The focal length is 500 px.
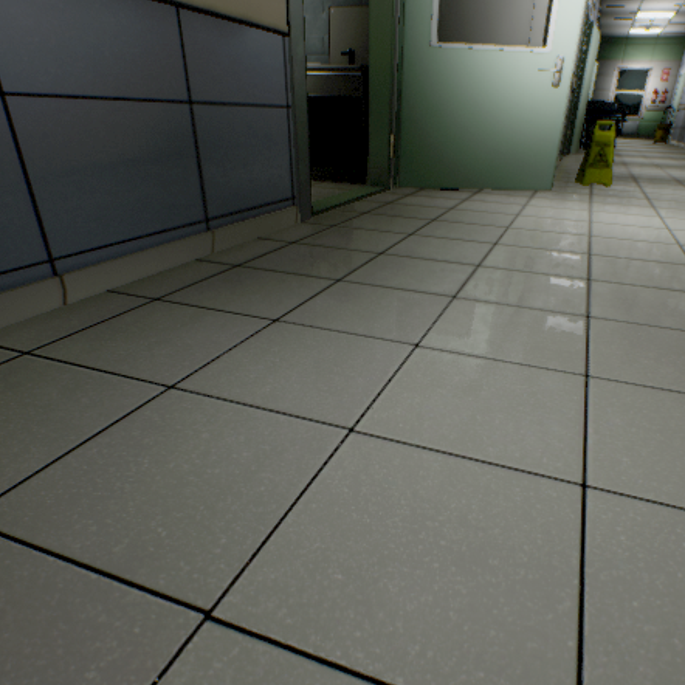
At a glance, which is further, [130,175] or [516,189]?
[516,189]

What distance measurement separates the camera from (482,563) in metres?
0.76

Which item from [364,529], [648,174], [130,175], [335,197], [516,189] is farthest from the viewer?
[648,174]

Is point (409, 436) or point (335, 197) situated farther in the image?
point (335, 197)

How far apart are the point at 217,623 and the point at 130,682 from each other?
116mm

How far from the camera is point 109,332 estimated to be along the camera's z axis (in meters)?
1.64

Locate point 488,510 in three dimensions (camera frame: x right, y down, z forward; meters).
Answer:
(0.27, 0.31, 0.86)

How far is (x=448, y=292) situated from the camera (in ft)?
6.54

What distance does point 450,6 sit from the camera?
4.62 metres

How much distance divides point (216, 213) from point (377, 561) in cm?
212

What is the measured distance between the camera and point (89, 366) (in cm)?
142

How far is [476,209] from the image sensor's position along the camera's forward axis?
148 inches

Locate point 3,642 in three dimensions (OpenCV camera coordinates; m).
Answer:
(-0.44, 0.40, 0.68)

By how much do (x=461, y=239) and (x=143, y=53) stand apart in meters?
1.72

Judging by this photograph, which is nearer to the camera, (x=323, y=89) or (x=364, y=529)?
(x=364, y=529)

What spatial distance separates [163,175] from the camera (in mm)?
2209

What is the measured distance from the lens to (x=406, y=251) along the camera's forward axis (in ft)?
8.48

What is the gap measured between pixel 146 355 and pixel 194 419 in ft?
1.32

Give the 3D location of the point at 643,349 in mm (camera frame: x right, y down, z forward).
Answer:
(956, 23, 1481)

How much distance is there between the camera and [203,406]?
122 cm

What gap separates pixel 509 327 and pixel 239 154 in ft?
5.60

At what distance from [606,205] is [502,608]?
13.9 feet

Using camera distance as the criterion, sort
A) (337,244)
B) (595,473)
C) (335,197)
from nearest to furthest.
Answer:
(595,473), (337,244), (335,197)
